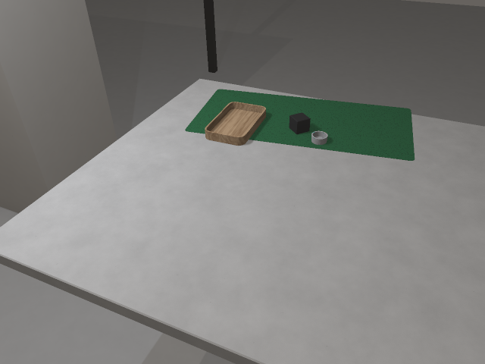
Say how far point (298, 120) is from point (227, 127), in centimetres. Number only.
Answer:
18
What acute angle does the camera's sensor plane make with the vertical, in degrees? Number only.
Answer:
36
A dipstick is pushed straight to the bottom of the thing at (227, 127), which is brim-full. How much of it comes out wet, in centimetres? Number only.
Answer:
2
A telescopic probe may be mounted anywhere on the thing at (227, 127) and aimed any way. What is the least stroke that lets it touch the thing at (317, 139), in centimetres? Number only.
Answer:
14
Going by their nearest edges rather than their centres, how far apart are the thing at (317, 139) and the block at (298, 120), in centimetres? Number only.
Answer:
3
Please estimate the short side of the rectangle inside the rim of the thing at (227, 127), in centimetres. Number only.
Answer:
10
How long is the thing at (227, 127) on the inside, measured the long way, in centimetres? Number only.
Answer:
17
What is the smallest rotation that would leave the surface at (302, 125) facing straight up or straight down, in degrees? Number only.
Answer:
90
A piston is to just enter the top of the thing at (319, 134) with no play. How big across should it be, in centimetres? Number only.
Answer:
3
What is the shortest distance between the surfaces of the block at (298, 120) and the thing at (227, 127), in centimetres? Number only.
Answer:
8
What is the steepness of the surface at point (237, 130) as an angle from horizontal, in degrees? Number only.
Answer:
0
